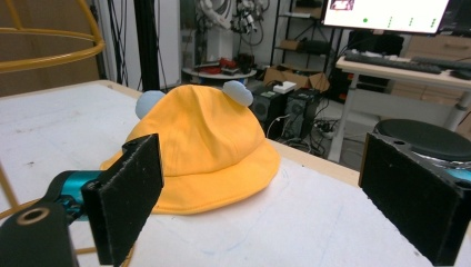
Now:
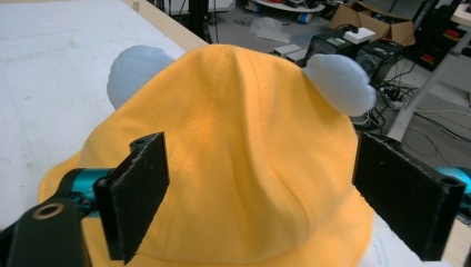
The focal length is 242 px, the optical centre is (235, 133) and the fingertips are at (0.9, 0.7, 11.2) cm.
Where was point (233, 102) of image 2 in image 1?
[194, 107]
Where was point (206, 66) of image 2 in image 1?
[180, 94]
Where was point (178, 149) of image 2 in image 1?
[173, 131]
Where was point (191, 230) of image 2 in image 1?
[186, 159]
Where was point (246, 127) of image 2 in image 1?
[202, 115]
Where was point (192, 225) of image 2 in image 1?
[186, 157]
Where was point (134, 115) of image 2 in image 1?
[152, 118]
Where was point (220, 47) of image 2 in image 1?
[185, 86]
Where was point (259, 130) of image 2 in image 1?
[208, 115]
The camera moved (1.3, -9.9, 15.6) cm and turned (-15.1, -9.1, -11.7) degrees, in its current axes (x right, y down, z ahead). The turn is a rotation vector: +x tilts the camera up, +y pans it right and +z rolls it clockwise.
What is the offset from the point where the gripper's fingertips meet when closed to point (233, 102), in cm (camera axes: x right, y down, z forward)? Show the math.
Same point in image 1: (194, 107)
Lens distortion: small
With the camera's turn undone = (194, 107) rotated by (15.1, 9.1, 11.7) degrees = (245, 36)
Disparity in y = 36 - 102 = -66 px
Pixels from centre = 36 - 133 = -97 px
Depth = (focal length * move down - pixels from centre * move ahead) / disparity = (242 * (-9.9) - (-97) * 15.6) / (-66) = (-2395.8 - (-1513.2)) / (-66) = -882.6 / (-66) = 13.4 cm
Right of the camera = (x - centre x) * depth / focal length = (233 - 235) * 13.4 / 242 = -0.1 cm
Down from the camera = (y - centre y) * depth / focal length = (102 - 133) * 13.4 / 242 = -1.7 cm
From the fingertips = (right, down, depth) - fingertips = (-0.1, -1.7, 13.4) - (0.9, 0.7, 11.2) = (-1.0, -2.4, 2.2) cm
Would the fingertips close on that exact spot? no
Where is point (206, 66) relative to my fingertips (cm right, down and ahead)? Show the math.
Same point in image 1: (180, 94)
Lens distortion: small
With the camera's turn undone = (180, 94) rotated by (15.1, 9.1, 11.7) degrees = (233, 19)
Disparity in y = 19 - 66 = -47 px
Pixels from centre = 19 - 133 = -114 px
Depth = (focal length * move down - pixels from centre * move ahead) / disparity = (242 * (-9.9) - (-114) * 15.6) / (-47) = (-2395.8 - (-1778.4)) / (-47) = -617.4 / (-47) = 13.1 cm
Right of the camera = (x - centre x) * depth / focal length = (206 - 235) * 13.1 / 242 = -1.6 cm
Down from the camera = (y - centre y) * depth / focal length = (66 - 133) * 13.1 / 242 = -3.6 cm
From the fingertips = (right, down, depth) - fingertips = (-1.6, -3.6, 13.1) - (0.9, 0.7, 11.2) = (-2.5, -4.3, 1.9) cm
Would the fingertips close on that exact spot? no
